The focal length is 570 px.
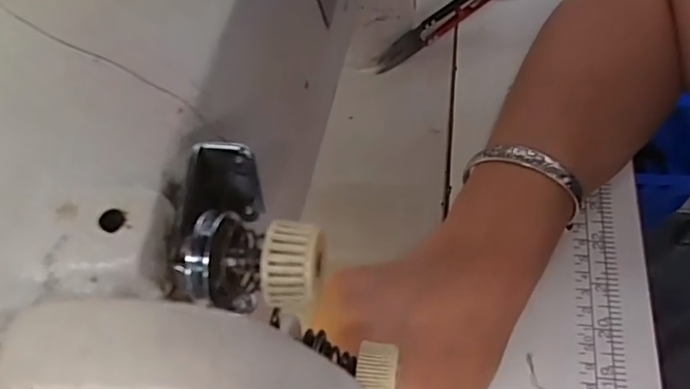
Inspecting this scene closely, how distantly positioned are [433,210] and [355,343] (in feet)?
0.44

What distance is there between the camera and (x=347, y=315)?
9.27 inches

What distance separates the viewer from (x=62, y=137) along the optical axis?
0.10 metres

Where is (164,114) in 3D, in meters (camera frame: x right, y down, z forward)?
(-0.034, -0.015, 0.111)

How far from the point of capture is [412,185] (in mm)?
353

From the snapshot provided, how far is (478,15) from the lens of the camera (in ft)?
1.32

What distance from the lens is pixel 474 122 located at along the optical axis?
1.270 ft

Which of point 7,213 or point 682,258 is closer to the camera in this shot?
point 7,213

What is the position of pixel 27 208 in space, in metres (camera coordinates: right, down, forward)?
(-0.051, 0.002, 0.097)

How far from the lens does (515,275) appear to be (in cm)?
25.3

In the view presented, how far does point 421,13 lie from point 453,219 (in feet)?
0.62

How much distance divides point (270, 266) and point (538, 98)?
24.6 cm

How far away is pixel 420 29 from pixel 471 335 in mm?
223

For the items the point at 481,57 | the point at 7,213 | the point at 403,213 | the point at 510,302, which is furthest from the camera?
the point at 481,57

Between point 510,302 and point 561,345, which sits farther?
point 561,345

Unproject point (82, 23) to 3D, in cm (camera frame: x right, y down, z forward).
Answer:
(-5.2, -3.4, 11.9)

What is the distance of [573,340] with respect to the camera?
0.954 feet

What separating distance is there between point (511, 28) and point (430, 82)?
75mm

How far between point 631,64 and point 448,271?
155mm

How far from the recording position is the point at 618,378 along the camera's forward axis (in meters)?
0.28

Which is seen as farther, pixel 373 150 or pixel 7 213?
pixel 373 150

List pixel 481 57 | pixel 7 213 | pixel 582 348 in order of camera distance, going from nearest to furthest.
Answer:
pixel 7 213 < pixel 582 348 < pixel 481 57

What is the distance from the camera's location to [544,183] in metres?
0.27
